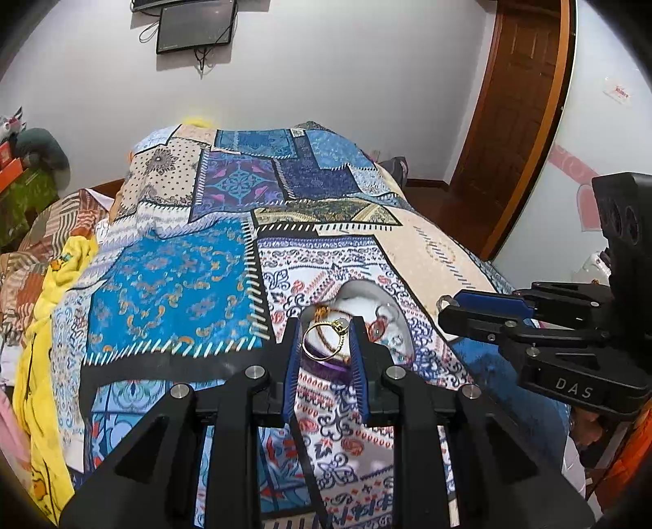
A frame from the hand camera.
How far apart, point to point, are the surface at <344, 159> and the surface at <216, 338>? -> Best guess: 639 mm.
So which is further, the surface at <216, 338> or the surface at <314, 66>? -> The surface at <314, 66>, it's more distant.
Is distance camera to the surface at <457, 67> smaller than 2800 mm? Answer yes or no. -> Yes.
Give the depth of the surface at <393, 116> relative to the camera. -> Roughly 1515 mm from the viewpoint.
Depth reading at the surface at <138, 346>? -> Looks like 170 mm.
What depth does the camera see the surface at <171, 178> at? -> It's roughly 469 mm from the lens.
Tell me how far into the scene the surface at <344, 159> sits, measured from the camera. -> The surface at <344, 159> sits about 700 mm away.
